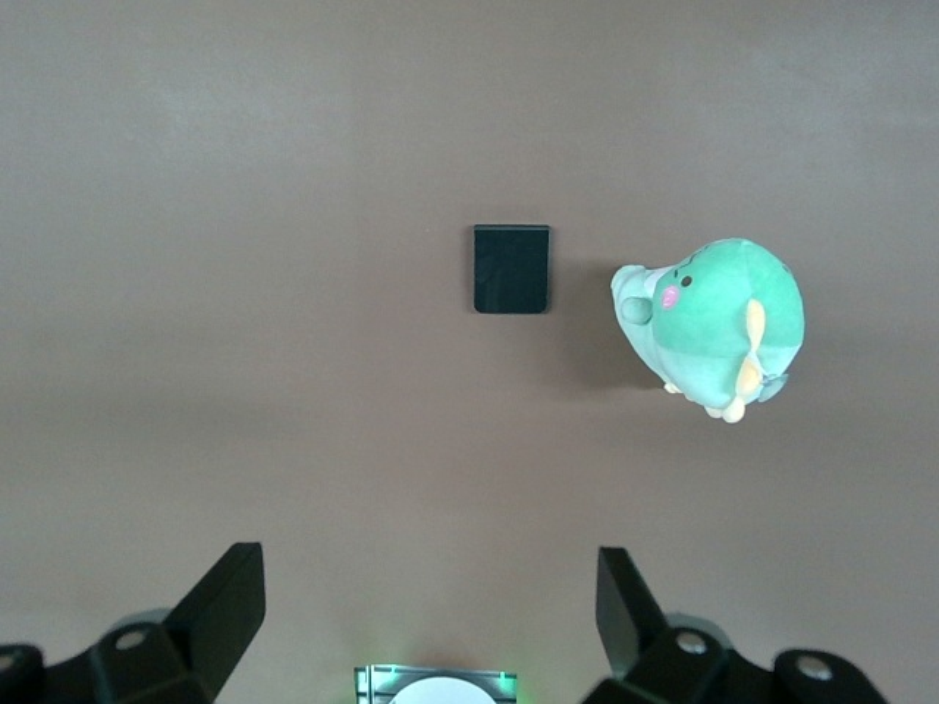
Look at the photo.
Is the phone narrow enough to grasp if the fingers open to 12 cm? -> Yes
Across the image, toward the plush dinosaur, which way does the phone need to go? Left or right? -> Right
